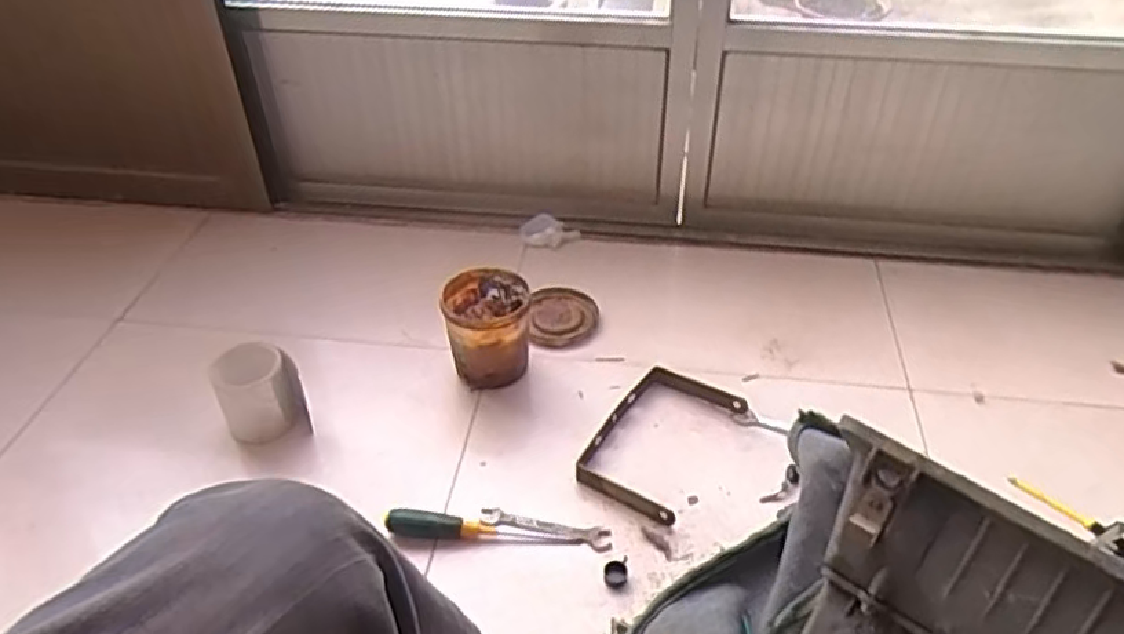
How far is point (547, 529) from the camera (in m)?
0.99
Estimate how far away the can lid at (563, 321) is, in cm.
130.6
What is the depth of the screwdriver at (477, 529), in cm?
97.6
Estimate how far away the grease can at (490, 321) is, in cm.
119.2
